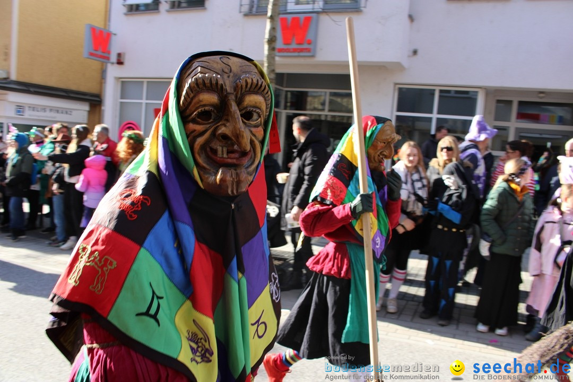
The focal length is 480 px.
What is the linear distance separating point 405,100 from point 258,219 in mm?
9123

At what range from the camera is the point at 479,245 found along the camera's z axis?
209 inches

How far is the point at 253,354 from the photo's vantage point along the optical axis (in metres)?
1.74

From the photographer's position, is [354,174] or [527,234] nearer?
[354,174]

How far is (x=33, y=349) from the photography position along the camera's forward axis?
4.00m

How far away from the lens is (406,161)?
5301 millimetres

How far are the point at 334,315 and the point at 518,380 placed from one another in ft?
3.68

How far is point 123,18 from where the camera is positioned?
512 inches

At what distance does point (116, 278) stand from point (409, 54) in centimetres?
967

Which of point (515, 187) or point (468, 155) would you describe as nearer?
point (515, 187)

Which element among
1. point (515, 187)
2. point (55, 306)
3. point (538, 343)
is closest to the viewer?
point (55, 306)

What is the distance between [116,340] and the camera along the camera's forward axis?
1.34 metres

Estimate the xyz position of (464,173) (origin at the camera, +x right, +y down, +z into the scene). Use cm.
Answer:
(195, -19, 523)

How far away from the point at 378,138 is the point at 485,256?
2.75 meters

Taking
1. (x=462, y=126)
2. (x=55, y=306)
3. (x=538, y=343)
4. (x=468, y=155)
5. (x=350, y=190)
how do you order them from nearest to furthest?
(x=55, y=306) < (x=538, y=343) < (x=350, y=190) < (x=468, y=155) < (x=462, y=126)

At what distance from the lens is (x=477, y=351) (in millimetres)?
4477

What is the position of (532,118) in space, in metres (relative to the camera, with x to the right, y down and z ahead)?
(5.15, -1.51, 9.95)

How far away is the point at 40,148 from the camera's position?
823 cm

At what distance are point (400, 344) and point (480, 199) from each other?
2.09m

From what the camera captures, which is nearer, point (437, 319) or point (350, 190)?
point (350, 190)

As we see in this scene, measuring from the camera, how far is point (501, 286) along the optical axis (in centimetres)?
502

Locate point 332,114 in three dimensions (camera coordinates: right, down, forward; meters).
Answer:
(1.13, -1.85, 11.59)

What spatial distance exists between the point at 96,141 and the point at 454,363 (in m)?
5.67
